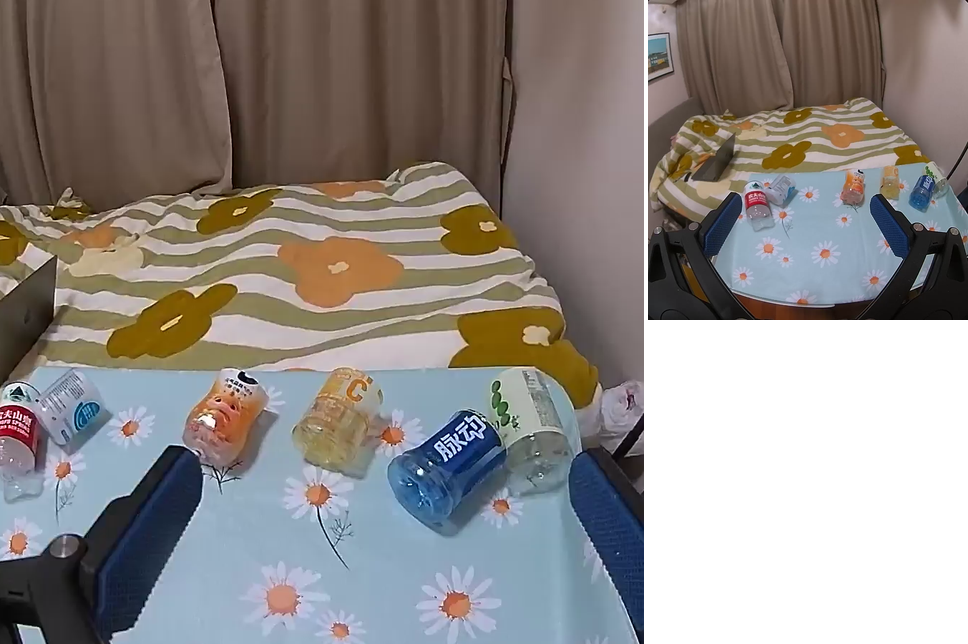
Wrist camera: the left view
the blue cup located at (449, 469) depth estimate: 32.2 centimetres.
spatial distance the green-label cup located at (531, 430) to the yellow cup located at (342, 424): 16.1 centimetres.
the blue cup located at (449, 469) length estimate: 10.2 centimetres.
